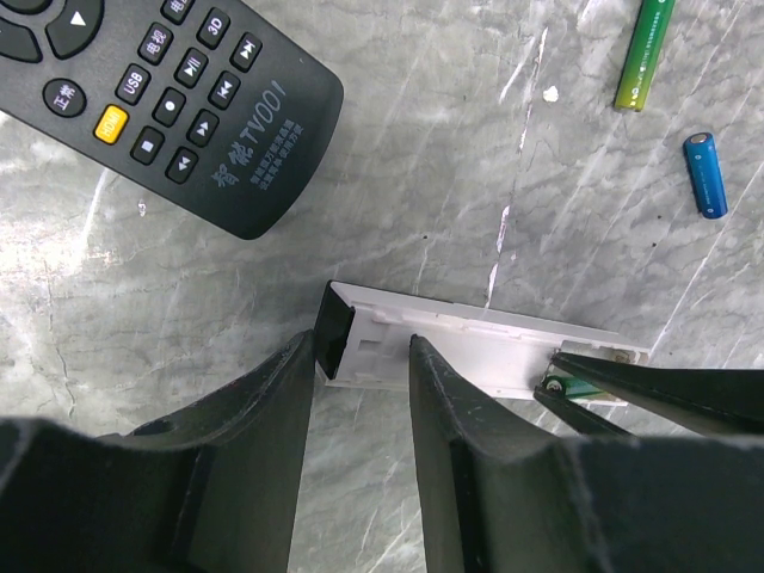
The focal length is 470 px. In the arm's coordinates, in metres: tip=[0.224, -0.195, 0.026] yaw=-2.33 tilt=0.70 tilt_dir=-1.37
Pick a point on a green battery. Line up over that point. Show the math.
Green battery: at (653, 18)
Going straight down, the gripper lands at: (361, 345)
Gap right in the image: about 0.117 m
Gap up in the image: about 0.105 m
Image right, in the arm's axes = (cos(yaw), sin(yaw)) = (cos(-2.33), sin(-2.33)) = (-0.688, -0.725)
Image up, in the arm's axes = (-sin(yaw), cos(yaw)) = (0.725, -0.688)
Move = gap right * image right + gap up * image up = 0.117 * (-0.688, -0.725) + 0.105 * (0.725, -0.688) = (-0.004, -0.157) m
New position = tip + move = (0.224, -0.195) + (-0.004, -0.157) = (0.220, -0.352) m
Length of the move = sqrt((-0.004)^2 + (-0.157)^2) = 0.157 m
Lined up before moving (within 0.02 m)? 0.157 >= 0.02, so no
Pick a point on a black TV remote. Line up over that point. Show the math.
Black TV remote: at (189, 96)
Going straight down, the gripper lands at: (361, 345)
Gap right in the image: about -0.044 m
Gap up in the image: about 0.071 m
Image right, in the arm's axes = (cos(yaw), sin(yaw)) = (cos(-2.33), sin(-2.33)) = (-0.688, -0.725)
Image up, in the arm's axes = (-sin(yaw), cos(yaw)) = (0.725, -0.688)
Move = gap right * image right + gap up * image up = -0.044 * (-0.688, -0.725) + 0.071 * (0.725, -0.688) = (0.082, -0.017) m
New position = tip + move = (0.224, -0.195) + (0.082, -0.017) = (0.306, -0.212) m
Length of the move = sqrt(0.082^2 + (-0.017)^2) = 0.084 m
Lined up before moving (within 0.02 m)? 0.084 >= 0.02, so no
